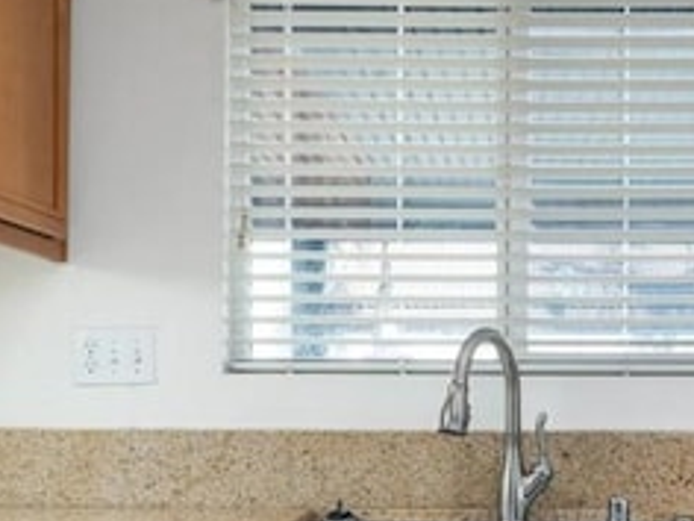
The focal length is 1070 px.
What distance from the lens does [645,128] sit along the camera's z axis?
214 cm

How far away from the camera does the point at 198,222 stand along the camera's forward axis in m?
2.26

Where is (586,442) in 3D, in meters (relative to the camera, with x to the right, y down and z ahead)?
(0.47, 0.36, 2.07)

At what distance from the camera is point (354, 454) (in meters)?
2.13

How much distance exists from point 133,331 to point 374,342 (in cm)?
48

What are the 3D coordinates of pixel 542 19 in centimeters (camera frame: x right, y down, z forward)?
(40, -48, 221)

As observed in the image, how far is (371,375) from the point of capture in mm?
2166

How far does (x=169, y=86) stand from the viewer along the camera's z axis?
2.30 meters

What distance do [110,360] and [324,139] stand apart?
62 centimetres

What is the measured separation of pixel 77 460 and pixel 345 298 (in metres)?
0.62

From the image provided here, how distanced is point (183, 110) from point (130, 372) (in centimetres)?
54

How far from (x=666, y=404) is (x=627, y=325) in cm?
18

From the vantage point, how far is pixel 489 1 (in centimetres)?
223

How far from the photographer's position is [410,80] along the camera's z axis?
7.31ft

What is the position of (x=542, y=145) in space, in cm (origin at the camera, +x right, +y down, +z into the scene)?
(40, -23, 218)

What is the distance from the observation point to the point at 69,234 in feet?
7.51

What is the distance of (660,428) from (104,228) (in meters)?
1.19

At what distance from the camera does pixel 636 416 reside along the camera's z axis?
207 centimetres
